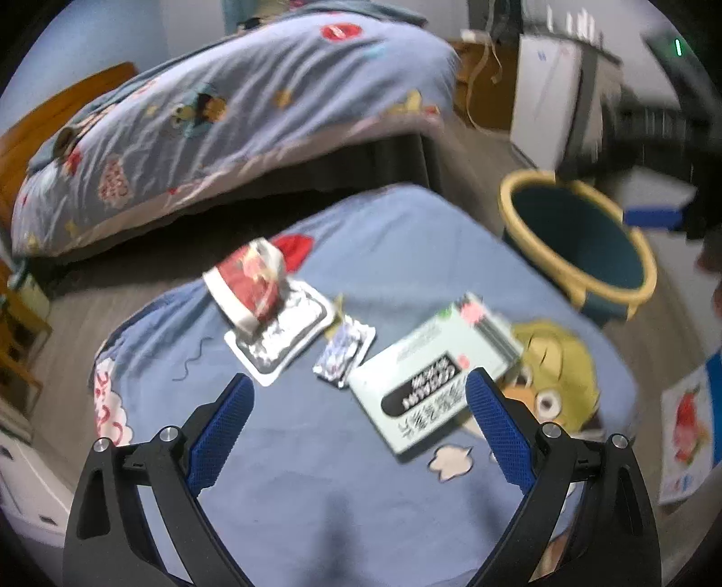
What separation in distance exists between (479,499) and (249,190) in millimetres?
640

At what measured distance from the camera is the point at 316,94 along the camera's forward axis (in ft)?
1.18

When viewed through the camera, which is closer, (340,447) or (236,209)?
(340,447)

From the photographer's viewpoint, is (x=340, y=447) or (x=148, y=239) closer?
(x=340, y=447)

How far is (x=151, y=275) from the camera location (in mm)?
670

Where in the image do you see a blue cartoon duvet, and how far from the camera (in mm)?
(234, 109), 398 mm

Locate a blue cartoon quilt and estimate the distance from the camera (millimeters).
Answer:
(397,244), 303 millimeters

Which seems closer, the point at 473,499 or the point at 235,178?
the point at 473,499

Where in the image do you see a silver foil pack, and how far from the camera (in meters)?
[284,338], 0.233 meters

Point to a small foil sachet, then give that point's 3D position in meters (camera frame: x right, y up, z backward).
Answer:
(344, 356), at (-0.013, -0.047, -0.222)

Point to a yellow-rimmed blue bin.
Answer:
(511,205)

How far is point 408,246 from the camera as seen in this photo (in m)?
0.30

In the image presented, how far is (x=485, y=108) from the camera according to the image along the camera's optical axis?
1.06 m

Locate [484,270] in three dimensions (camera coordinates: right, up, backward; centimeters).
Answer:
(12.9, 3.0, -26.9)

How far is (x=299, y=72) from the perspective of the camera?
13.81 inches

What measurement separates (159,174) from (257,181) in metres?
0.25

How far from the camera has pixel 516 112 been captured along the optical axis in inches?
32.51

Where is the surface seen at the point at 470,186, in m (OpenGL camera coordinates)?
(0.353, 0.362, -0.799)

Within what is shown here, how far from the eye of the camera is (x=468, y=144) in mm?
1030

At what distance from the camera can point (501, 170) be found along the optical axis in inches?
34.47

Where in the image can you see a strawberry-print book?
[685,424]

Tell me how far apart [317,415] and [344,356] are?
0.05 metres

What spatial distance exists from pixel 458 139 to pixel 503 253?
1071 millimetres
